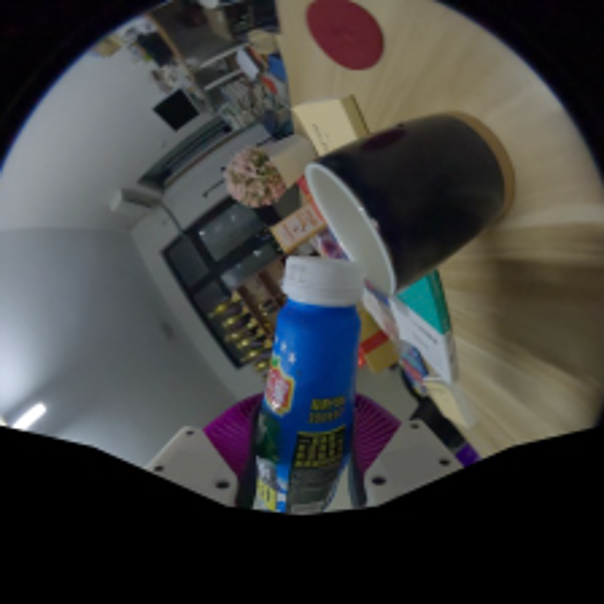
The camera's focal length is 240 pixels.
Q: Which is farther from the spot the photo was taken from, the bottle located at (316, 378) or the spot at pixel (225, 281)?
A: The spot at pixel (225, 281).
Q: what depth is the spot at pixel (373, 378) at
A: 2.73m.
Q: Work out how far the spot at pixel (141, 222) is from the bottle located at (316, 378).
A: 4.49m.
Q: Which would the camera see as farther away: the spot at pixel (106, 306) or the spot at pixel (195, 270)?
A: The spot at pixel (195, 270).
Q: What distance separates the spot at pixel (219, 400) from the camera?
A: 3.27m.
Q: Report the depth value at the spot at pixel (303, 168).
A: 0.38m.
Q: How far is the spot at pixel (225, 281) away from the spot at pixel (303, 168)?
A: 3.36m.
